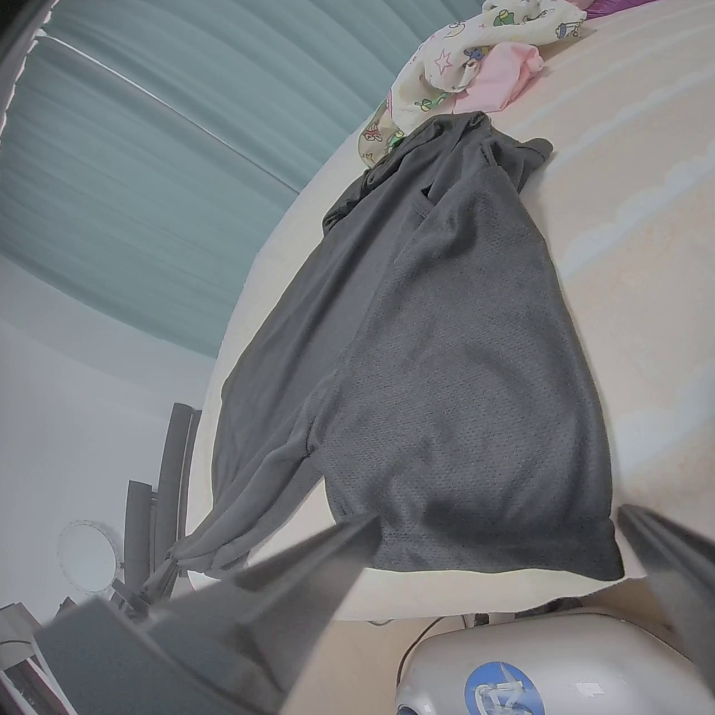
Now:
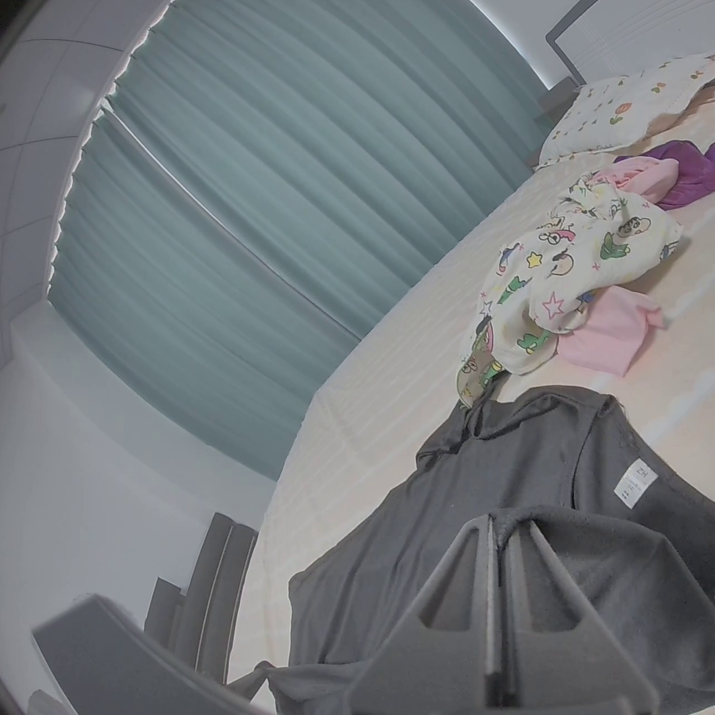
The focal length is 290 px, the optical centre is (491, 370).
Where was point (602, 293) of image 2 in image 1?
[490, 49]
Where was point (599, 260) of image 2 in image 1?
[490, 25]
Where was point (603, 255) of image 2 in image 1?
[496, 23]
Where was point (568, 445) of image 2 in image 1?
[440, 160]
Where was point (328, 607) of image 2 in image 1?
[243, 389]
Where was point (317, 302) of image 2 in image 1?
[256, 161]
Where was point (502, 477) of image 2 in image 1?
[382, 199]
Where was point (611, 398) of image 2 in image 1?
[482, 119]
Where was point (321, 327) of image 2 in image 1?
[260, 187]
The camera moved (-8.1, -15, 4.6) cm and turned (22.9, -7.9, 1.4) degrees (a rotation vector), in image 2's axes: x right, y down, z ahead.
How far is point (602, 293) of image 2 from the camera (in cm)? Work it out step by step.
In image 1: (490, 49)
Lens distortion: too large to triangulate
Depth ≈ 26.8 cm
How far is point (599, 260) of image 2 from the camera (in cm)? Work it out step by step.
In image 1: (490, 25)
Lens distortion: too large to triangulate
Depth ≈ 26.0 cm
